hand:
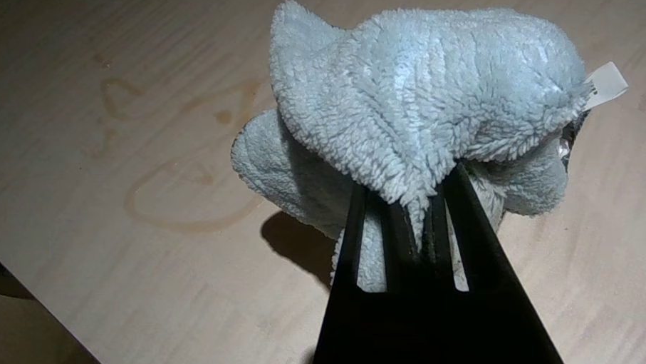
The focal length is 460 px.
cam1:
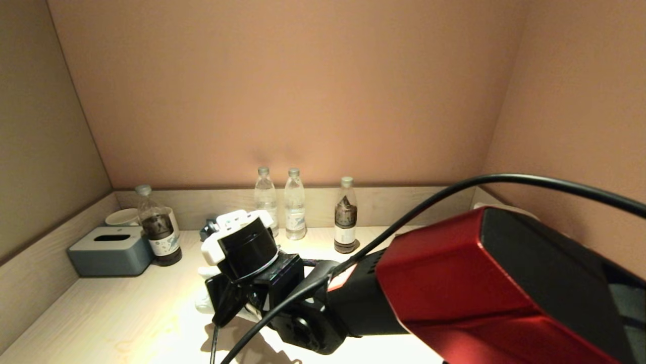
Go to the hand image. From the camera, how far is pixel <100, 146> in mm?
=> 343 millimetres, roughly.
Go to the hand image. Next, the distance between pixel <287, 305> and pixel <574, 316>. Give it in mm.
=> About 170 millimetres apart.
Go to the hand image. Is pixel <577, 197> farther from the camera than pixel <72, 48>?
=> no
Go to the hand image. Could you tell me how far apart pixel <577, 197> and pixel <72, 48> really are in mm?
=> Approximately 390 millimetres.
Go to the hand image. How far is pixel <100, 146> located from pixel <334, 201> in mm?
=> roughly 249 millimetres
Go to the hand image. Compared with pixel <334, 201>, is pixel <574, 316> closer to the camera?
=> no
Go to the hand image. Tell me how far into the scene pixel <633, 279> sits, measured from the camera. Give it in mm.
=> Its depth is about 259 millimetres.
